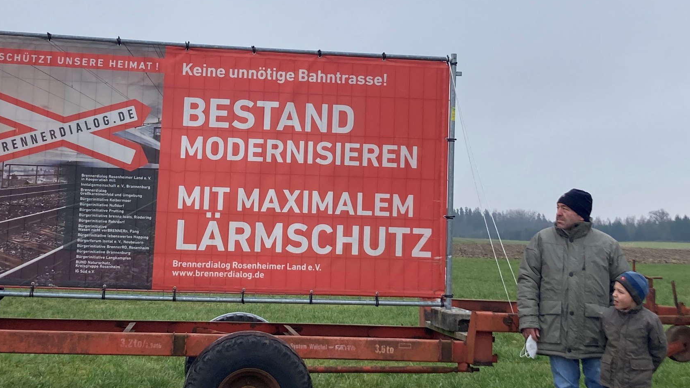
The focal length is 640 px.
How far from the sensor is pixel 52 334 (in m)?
4.86

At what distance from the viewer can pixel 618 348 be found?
445 centimetres

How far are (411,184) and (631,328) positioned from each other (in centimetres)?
211

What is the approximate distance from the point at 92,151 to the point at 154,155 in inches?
20.1

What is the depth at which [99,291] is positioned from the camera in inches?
219

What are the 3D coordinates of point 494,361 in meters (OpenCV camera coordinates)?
(1.18, 1.33, 5.08)

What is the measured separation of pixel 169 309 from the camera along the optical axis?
1403 centimetres

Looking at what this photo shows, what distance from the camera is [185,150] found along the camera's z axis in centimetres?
550

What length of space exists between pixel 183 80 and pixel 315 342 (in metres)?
2.48

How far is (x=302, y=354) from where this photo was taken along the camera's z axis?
4.94 metres

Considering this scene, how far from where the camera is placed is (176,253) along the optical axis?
5.47 m

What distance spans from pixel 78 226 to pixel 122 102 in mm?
1111

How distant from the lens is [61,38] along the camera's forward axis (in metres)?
5.47

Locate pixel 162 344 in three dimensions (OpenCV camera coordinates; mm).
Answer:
(-1380, 1139, 4884)

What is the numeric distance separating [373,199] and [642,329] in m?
2.33

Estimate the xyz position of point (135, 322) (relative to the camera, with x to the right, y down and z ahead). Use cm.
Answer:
(-199, 122, 614)

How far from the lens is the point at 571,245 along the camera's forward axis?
4853mm

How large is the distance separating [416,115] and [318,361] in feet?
13.5
